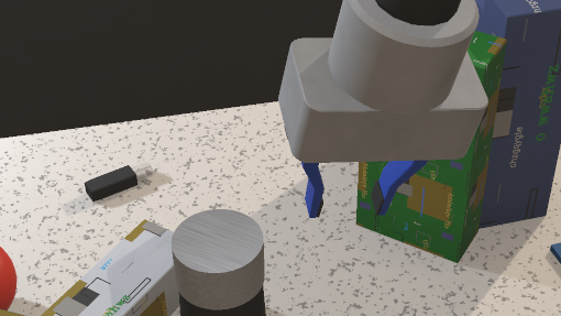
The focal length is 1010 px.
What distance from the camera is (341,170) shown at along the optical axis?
0.82m

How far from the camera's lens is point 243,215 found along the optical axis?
13.33 inches

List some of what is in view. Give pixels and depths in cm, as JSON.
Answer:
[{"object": "plug", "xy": [117, 181], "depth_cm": 80.0}]

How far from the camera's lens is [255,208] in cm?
79.0

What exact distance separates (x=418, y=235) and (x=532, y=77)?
14.3 centimetres

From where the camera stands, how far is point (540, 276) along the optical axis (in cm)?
72.8

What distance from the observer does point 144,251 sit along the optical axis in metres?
0.69

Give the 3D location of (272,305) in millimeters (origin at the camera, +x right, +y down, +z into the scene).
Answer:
(-6, 104, 711)

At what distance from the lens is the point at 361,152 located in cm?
57.2

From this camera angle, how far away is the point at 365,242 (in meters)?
0.76

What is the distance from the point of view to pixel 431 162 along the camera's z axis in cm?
69.7

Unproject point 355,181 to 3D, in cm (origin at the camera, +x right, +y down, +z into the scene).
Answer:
(6.1, 1.9, 81.3)
